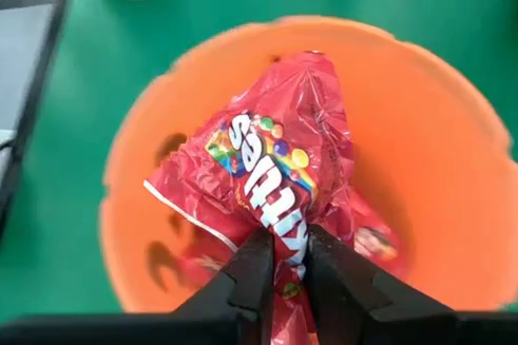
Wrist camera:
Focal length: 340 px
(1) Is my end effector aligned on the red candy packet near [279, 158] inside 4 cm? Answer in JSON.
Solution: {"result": true}
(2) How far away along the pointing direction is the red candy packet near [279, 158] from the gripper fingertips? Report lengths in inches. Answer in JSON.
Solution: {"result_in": 0.2}
